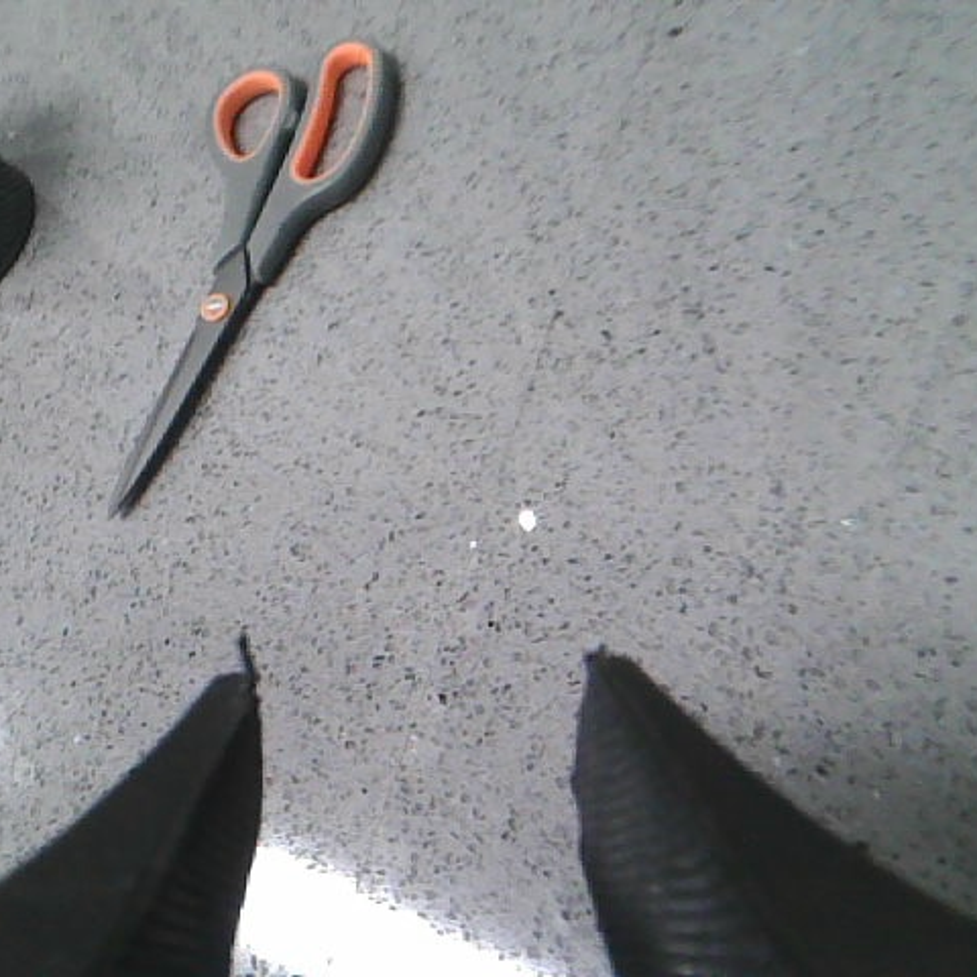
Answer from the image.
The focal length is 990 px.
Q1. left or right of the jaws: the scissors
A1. I'm going with left.

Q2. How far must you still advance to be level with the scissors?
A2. Around 0.275 metres to go.

